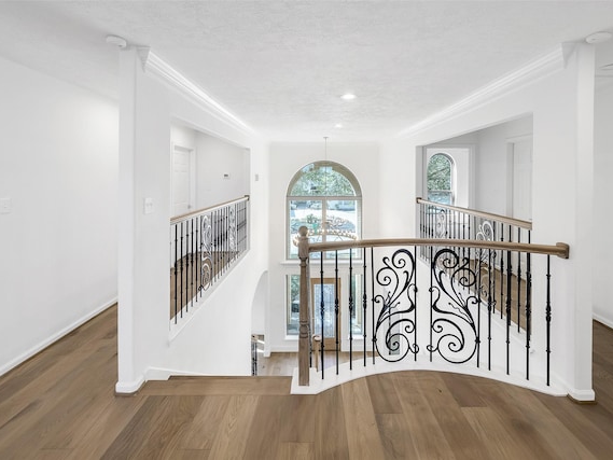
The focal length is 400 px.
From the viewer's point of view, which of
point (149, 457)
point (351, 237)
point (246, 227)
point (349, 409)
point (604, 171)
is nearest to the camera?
point (149, 457)

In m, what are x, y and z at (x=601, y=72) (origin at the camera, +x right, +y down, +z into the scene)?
(2.48, -1.32, 3.35)

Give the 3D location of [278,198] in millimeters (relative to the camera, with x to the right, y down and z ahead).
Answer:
(-602, -673, 8733)

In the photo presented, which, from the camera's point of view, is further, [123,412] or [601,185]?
[601,185]

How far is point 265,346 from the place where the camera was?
29.1 ft

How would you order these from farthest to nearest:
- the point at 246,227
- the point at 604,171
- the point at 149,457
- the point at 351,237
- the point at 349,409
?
1. the point at 351,237
2. the point at 246,227
3. the point at 604,171
4. the point at 349,409
5. the point at 149,457

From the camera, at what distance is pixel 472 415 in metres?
2.31

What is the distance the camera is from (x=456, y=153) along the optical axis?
736cm

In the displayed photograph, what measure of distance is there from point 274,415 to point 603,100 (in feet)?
14.4

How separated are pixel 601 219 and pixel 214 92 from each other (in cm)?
415

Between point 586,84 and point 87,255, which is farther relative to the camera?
point 87,255

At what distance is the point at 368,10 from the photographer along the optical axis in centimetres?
215

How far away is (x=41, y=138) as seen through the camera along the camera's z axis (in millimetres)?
3516

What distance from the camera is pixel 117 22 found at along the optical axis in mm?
2309

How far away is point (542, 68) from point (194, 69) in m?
2.60

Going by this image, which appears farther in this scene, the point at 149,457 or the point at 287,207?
the point at 287,207

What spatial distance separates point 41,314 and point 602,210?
546 centimetres

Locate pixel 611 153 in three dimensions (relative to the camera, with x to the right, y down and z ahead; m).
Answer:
(3.07, -0.77, 4.01)

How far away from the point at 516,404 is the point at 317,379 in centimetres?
124

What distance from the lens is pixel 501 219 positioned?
12.1 ft

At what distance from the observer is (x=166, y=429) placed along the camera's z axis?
2235 millimetres

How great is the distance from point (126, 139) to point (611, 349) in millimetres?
4257

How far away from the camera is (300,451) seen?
2.00 meters
